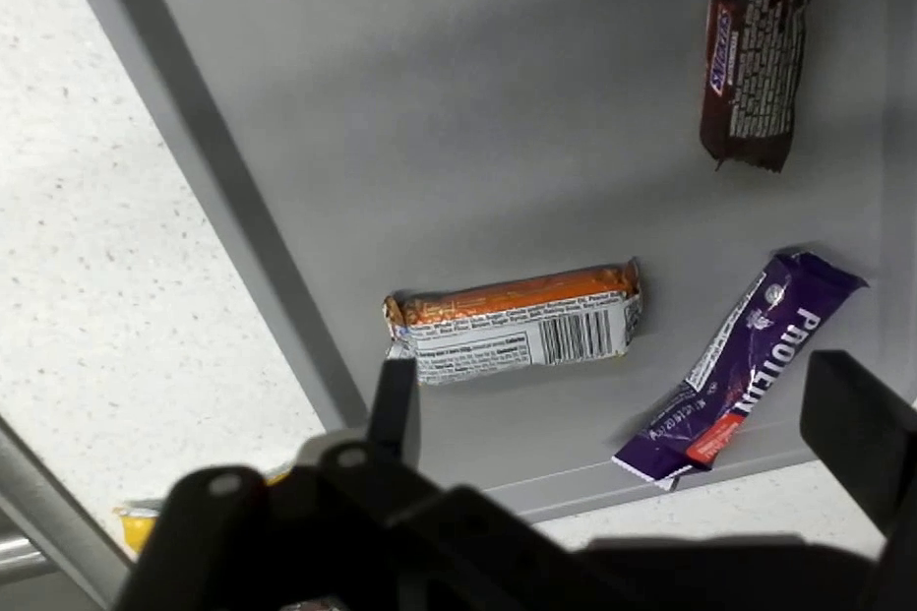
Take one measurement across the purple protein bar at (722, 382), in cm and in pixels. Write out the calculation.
Physical size ≈ 14.2 cm
Edge pixels: (642, 477), (826, 262)
Apparent size = sqrt((826 - 642)^2 + (477 - 262)^2) = 283 px
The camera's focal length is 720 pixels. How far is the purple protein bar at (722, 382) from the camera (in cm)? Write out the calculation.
Distance from the camera = focal length * physical size / apparent size = 720 * 14.2 / 283 = 36.1 cm
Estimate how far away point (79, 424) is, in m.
0.38
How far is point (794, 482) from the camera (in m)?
0.43
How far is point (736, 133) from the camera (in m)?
0.28
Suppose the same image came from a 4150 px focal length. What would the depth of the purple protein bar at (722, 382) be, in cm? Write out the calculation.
Distance from the camera = focal length * physical size / apparent size = 4150 * 14.2 / 283 = 208.2 cm
